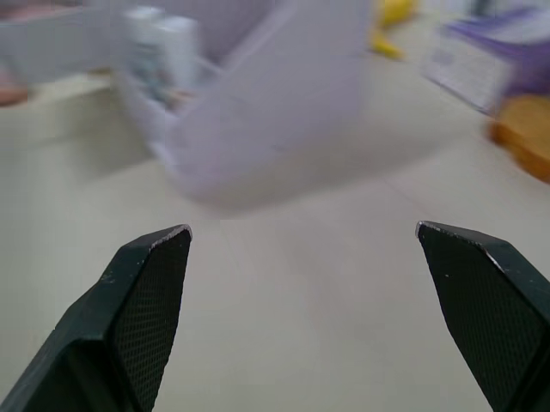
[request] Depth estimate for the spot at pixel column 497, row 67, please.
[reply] 335 mm
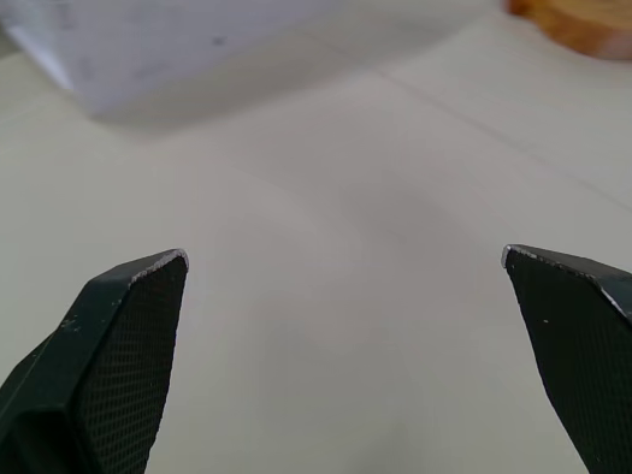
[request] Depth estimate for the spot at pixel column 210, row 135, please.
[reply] 263 mm
